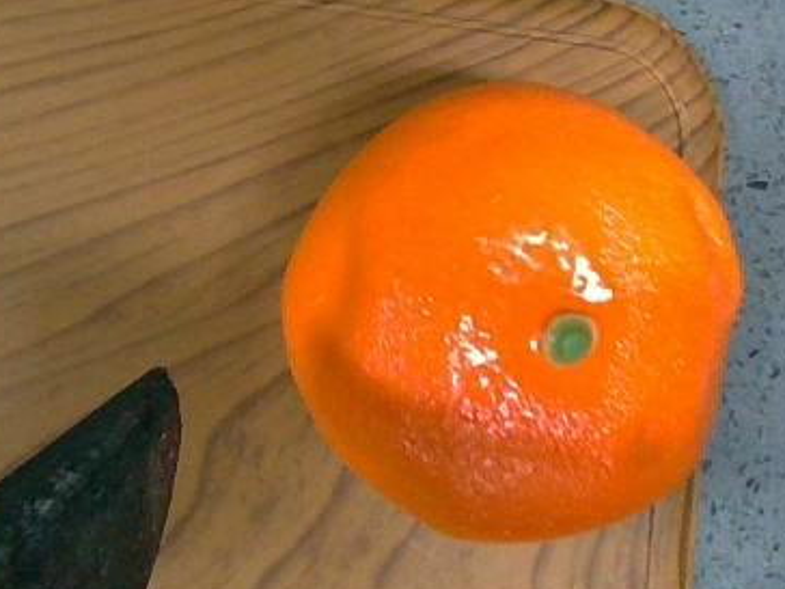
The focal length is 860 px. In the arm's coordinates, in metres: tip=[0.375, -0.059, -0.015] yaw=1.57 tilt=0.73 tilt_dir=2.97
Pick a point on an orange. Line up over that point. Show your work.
Orange: pixel (512, 290)
Going straight down, the gripper lands at: (503, 407)
Gap right in the picture ~ 0.000 m
Gap up in the picture ~ 0.016 m
Picture right, in the arm's axes = (cos(yaw), sin(yaw)) = (cos(1.57), sin(1.57)) = (0.001, 1.000)
Picture up, in the arm's axes = (-sin(yaw), cos(yaw)) = (-1.000, 0.001)
Move = gap right * picture right + gap up * picture up = 0.000 * (0.001, 1.000) + 0.016 * (-1.000, 0.001) = (-0.016, 0.000) m
Target = tip + move = (0.375, -0.059) + (-0.016, 0.000) = (0.359, -0.059) m
Length of the move = sqrt((-0.016)**2 + 0.000**2) = 0.016 m
Lined up before moving (within 0.02 m)? 0.016 < 0.02, so yes
